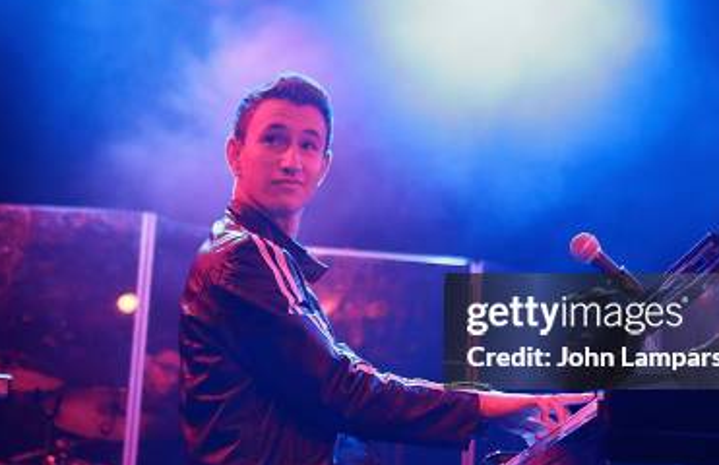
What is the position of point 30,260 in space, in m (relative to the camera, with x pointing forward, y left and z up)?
(7.33, 2.14, -0.18)

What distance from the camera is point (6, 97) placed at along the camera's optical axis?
7381 millimetres

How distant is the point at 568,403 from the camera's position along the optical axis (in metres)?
2.83

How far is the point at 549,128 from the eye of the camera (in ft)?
22.8

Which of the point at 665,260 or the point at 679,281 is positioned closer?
the point at 679,281

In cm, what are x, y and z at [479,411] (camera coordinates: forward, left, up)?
(285, -30, -45)

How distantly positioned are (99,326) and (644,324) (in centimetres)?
531

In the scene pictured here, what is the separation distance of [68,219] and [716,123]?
4.05m

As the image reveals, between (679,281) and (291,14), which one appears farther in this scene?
(291,14)

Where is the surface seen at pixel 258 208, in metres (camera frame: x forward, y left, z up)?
(3.37, 0.30, 0.07)

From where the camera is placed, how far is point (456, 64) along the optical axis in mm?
7121

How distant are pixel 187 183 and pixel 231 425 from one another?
4822 mm

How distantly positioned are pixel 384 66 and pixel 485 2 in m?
0.76

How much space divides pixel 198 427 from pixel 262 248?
0.50 meters

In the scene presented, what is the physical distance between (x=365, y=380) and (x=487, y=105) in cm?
451

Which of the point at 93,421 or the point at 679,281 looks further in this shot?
the point at 93,421

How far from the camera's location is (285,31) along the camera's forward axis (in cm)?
725

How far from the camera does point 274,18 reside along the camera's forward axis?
23.8 ft

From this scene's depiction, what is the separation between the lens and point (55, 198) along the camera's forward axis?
296 inches

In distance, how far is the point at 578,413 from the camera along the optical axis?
8.59ft

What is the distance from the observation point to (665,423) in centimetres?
237
